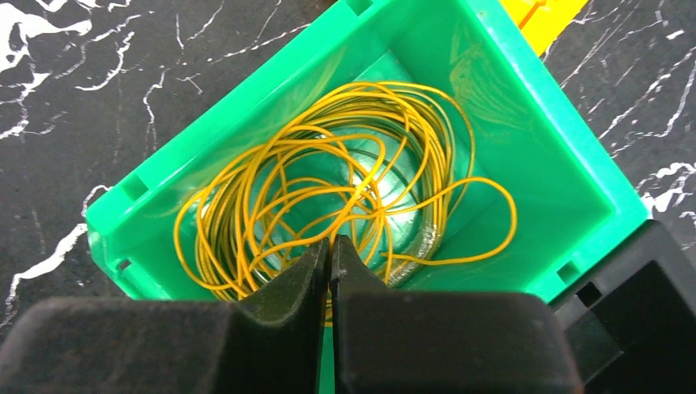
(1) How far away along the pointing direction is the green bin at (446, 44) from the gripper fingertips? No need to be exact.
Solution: The axial distance from the jaws to the green bin is 51 mm.
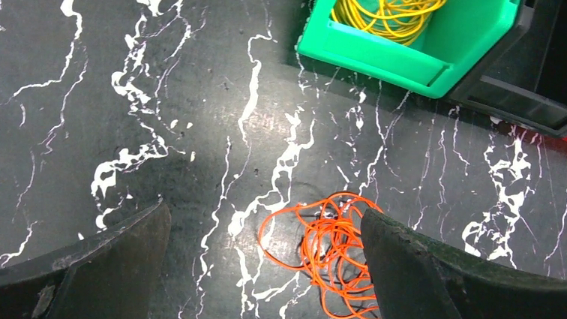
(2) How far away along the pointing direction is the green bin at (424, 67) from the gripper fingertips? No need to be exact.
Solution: The axial distance from the jaws to the green bin is 124 mm.
